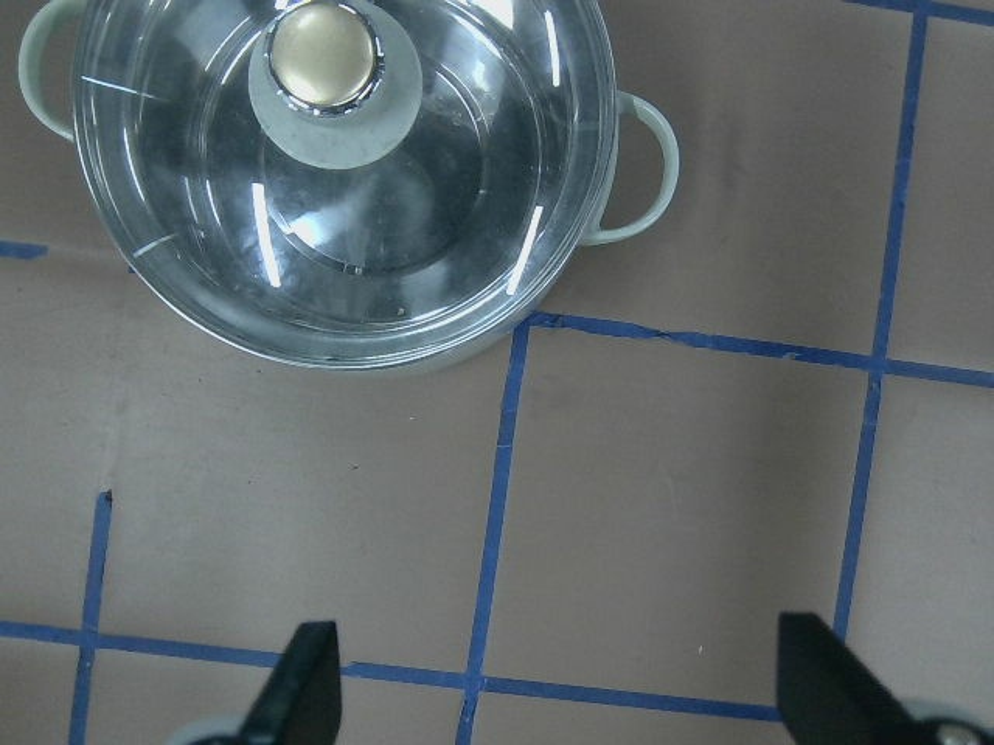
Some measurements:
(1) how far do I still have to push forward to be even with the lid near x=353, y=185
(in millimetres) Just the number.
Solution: 273
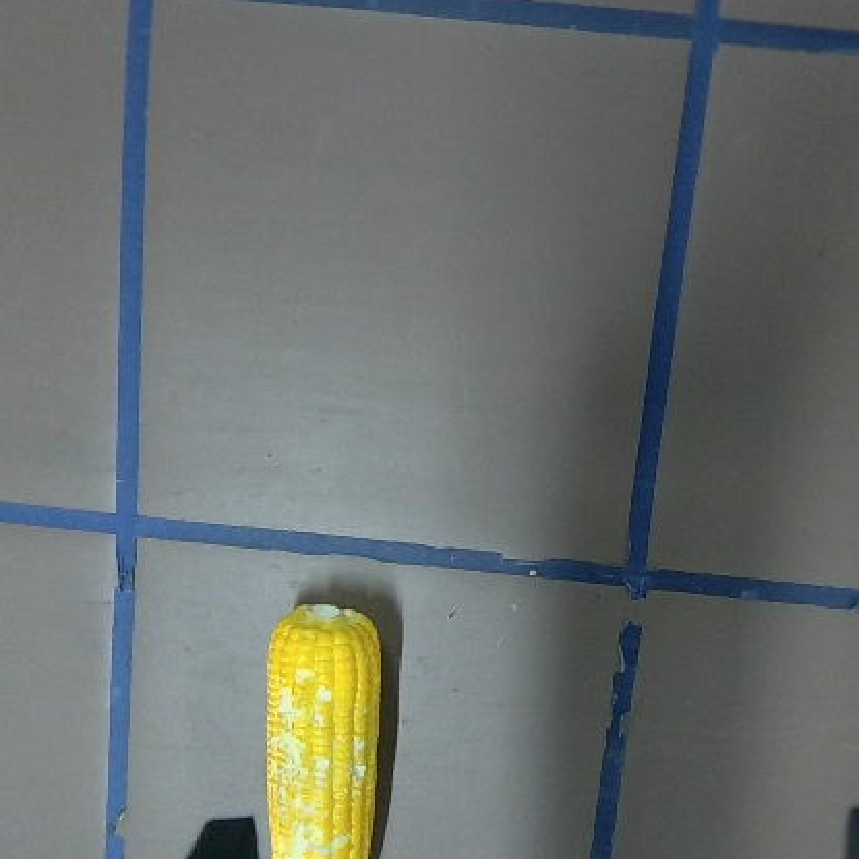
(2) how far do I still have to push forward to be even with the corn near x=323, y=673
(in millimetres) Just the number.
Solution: 242
